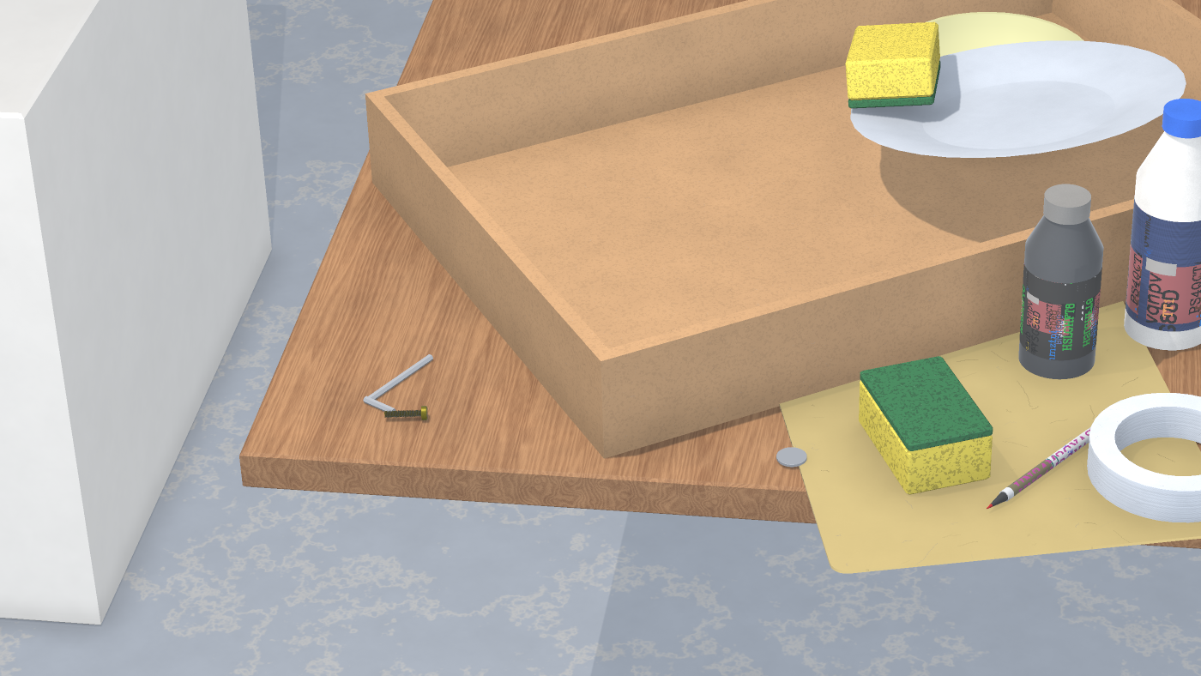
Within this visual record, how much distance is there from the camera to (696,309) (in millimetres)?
2036

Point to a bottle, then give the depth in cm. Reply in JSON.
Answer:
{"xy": [1167, 236], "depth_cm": 193.3}

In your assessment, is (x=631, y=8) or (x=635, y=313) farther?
(x=631, y=8)

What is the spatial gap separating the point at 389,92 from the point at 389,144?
4.6 cm

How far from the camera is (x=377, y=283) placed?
2081mm

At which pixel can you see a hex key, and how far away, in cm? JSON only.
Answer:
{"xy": [393, 383], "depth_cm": 196.9}

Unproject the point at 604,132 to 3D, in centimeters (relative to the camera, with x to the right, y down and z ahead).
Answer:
(0.3, -15.6, 224.9)

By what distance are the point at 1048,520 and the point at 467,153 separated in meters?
0.60

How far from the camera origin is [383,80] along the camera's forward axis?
4315 millimetres

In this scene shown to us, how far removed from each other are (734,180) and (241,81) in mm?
1642

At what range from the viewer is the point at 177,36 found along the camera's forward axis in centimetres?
342.1

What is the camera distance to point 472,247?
202.7 cm

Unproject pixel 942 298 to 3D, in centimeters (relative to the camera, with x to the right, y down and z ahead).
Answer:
(22.7, -2.6, 195.7)

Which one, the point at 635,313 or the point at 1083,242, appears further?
the point at 635,313

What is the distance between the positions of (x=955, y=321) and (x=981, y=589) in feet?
4.42

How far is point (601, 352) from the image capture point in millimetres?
1864

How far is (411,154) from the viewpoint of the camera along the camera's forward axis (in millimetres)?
2097

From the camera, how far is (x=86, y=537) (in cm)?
319.2

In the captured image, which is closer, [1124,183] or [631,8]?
[1124,183]
